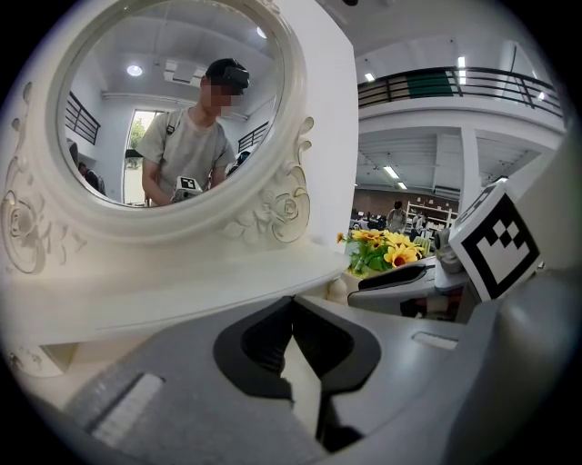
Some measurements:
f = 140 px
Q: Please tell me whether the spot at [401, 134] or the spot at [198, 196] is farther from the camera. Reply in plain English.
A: The farther one is the spot at [401, 134].
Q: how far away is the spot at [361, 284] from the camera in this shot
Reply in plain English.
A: About 0.168 meters.
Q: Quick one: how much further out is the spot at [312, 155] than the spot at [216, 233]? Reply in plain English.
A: Roughly 0.104 meters farther from the camera.
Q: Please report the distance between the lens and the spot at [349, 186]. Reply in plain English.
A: Depth: 0.531 meters.
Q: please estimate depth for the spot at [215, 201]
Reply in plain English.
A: Roughly 0.192 meters from the viewpoint.
